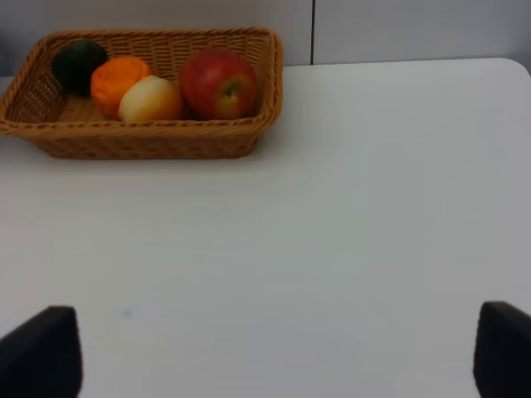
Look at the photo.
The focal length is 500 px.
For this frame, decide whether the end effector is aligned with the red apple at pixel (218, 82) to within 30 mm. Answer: no
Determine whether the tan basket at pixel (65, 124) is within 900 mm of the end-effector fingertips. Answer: yes
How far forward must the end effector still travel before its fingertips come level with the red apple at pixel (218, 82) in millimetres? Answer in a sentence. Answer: The gripper's remaining advance to be level with the red apple at pixel (218, 82) is 435 mm.
